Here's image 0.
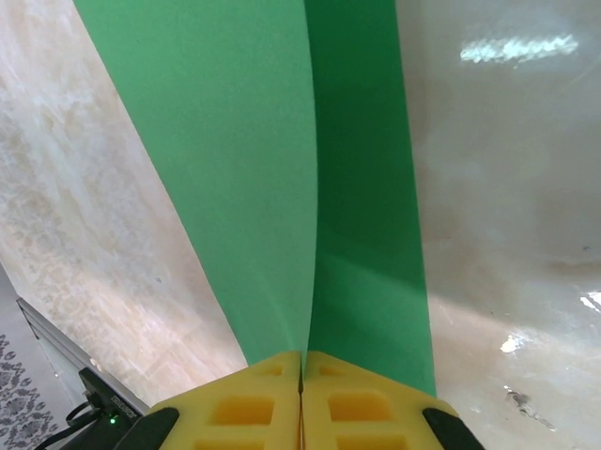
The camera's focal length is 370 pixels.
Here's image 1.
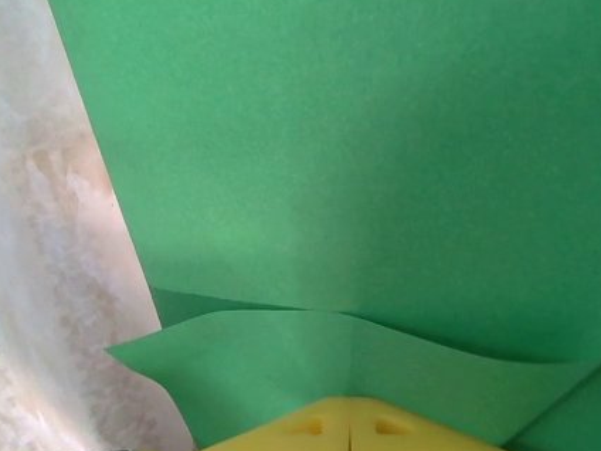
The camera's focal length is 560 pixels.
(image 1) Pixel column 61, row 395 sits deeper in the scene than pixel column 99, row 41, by 8.3 centimetres.
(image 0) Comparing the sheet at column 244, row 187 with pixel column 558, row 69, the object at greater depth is the sheet at column 244, row 187.
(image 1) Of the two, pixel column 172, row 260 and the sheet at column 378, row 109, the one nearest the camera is the sheet at column 378, row 109.
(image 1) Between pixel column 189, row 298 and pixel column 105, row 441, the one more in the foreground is pixel column 189, row 298.
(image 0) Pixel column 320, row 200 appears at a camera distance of 10.6 centimetres.
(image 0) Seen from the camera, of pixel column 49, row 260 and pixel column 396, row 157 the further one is pixel column 49, row 260.
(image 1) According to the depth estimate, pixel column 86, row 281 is 14.8 centimetres from the camera.
